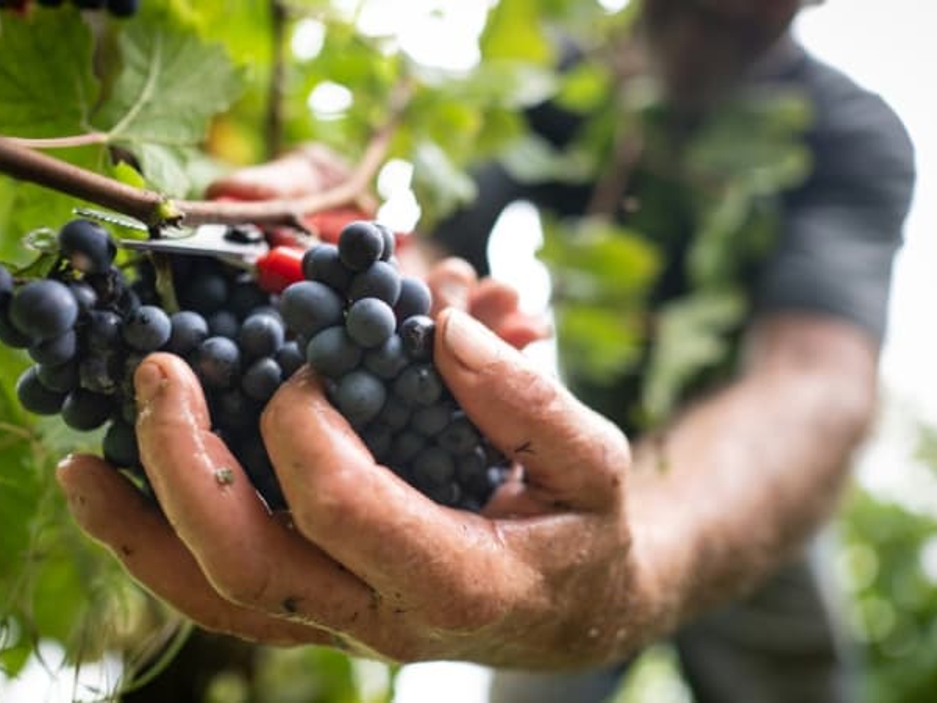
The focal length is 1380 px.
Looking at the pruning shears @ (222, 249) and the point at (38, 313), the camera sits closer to the point at (38, 313).
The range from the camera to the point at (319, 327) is 0.388 m.
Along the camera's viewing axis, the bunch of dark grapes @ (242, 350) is 0.406 m out.
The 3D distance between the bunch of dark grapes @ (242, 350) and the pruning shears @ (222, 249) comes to 0.034 m.
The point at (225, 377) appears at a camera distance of 0.397 m.
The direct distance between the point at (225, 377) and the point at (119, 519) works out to 0.051 m.
